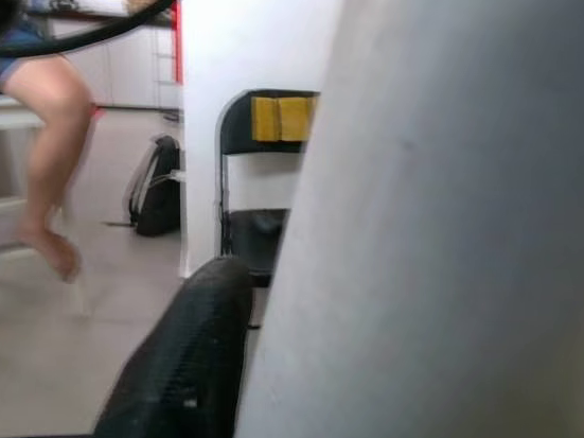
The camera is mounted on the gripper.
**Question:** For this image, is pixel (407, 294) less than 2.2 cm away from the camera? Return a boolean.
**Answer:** false

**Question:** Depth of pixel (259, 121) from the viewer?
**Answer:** 99.5 cm

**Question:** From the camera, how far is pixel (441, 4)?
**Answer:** 5.5 cm

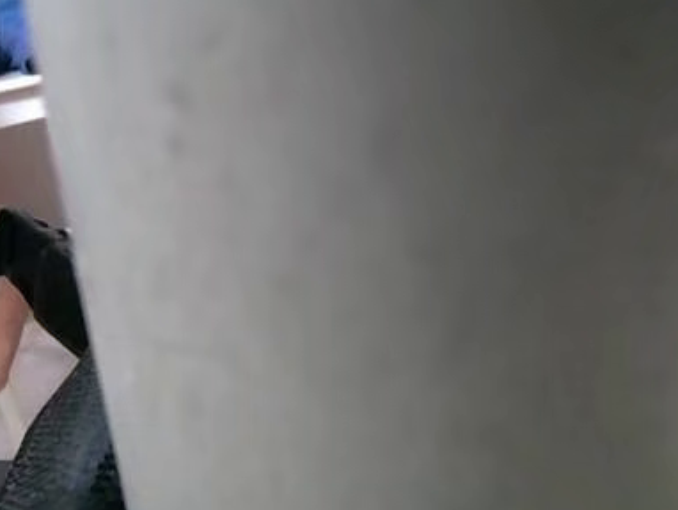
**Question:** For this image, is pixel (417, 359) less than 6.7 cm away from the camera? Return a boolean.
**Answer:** true

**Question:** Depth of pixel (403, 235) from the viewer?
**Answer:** 4.9 cm

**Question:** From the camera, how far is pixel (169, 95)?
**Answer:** 4.8 cm

